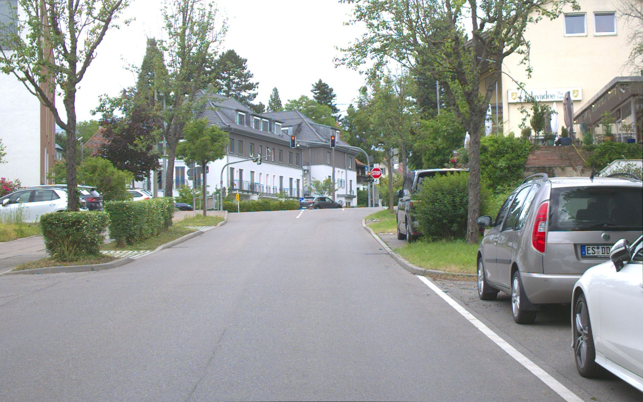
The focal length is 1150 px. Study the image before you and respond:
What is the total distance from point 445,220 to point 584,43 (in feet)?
109

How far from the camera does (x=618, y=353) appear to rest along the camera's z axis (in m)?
8.09

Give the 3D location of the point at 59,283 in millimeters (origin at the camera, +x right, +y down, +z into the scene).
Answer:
(-4307, 1419, 18989)

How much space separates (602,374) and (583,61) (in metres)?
48.6

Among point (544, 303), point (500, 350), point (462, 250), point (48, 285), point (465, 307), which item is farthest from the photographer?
point (462, 250)

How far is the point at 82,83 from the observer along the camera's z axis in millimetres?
22475

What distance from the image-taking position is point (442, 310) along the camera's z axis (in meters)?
14.2

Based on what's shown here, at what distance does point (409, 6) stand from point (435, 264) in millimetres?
5952

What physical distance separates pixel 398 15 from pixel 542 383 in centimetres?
1327

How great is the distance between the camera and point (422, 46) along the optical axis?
2192 centimetres

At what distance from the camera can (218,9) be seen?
3767cm

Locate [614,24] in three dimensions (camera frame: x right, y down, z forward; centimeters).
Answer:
(1441, -838, 5609)

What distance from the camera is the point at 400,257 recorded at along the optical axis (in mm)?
24686

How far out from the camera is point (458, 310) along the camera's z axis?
46.5 feet

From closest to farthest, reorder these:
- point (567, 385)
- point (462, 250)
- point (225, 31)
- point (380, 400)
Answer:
point (380, 400), point (567, 385), point (462, 250), point (225, 31)

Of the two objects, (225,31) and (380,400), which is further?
(225,31)

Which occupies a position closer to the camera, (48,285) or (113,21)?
(48,285)

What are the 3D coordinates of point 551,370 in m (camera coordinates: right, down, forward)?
(1.96, 1.45, 9.67)

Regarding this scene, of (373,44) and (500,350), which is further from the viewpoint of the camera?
(373,44)

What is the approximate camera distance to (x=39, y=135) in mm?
53671

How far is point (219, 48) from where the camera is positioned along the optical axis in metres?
37.8

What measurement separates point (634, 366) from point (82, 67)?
1665 centimetres

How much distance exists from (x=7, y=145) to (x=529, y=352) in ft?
142
